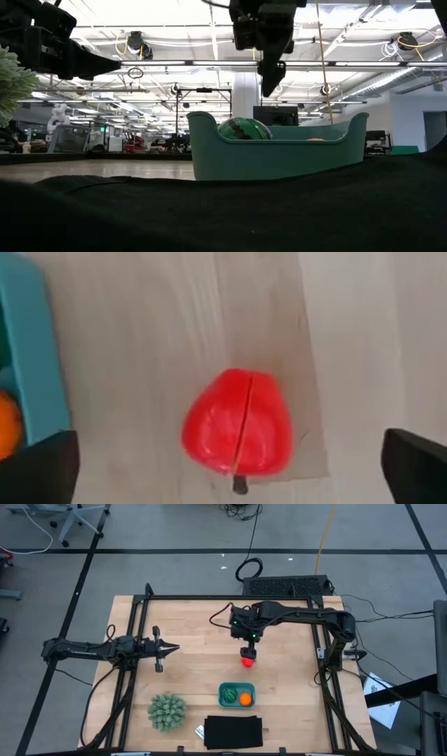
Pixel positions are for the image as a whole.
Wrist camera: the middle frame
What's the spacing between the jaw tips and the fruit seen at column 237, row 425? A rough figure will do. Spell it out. Ten centimetres.
